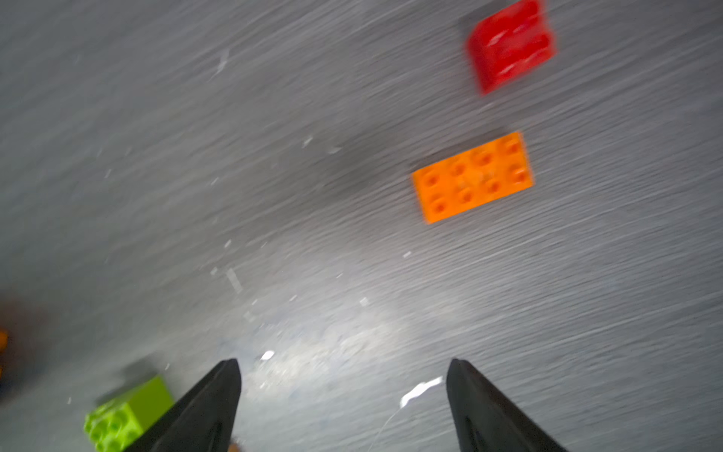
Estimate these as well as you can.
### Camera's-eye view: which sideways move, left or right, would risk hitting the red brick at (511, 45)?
right

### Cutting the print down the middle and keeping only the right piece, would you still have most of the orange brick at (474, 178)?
yes

